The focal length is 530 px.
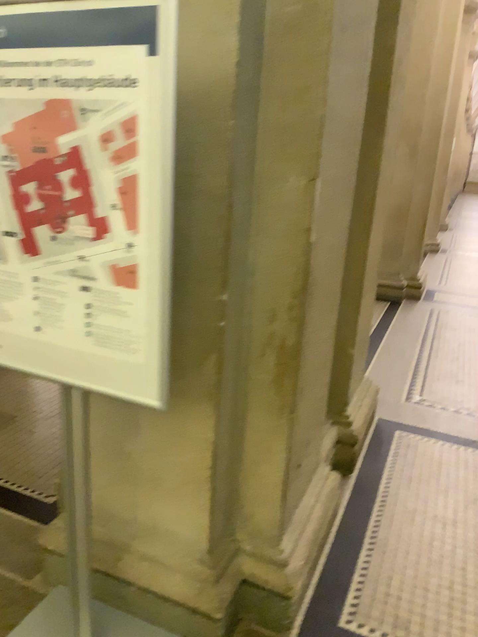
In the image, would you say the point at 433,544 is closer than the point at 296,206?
No

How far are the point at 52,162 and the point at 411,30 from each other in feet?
7.02

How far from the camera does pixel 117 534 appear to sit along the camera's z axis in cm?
180

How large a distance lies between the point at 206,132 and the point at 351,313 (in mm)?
1479

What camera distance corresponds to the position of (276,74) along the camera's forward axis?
4.65 feet

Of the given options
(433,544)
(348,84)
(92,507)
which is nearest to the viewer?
(348,84)

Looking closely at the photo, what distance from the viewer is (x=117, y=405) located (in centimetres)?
170

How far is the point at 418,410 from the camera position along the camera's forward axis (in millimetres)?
3465

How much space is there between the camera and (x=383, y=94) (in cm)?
224

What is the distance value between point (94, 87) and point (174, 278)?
58cm

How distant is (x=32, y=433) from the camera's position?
2855mm

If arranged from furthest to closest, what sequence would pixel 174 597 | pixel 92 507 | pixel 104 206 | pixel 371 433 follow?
pixel 371 433
pixel 92 507
pixel 174 597
pixel 104 206

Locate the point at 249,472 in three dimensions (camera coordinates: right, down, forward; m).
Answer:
(0.04, 0.54, 1.77)

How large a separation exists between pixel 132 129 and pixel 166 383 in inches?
29.6

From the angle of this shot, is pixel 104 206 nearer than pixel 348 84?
Yes

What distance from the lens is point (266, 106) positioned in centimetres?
145

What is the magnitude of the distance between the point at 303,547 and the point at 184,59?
1626mm

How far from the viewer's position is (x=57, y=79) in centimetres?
112

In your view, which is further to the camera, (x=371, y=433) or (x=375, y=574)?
(x=371, y=433)

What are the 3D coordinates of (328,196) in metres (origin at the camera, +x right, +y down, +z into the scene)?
(0.28, -0.35, 1.61)

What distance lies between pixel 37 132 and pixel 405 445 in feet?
8.48

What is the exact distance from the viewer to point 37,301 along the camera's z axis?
51.1 inches

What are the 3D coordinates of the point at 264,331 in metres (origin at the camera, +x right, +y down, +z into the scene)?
(0.08, 0.06, 1.62)
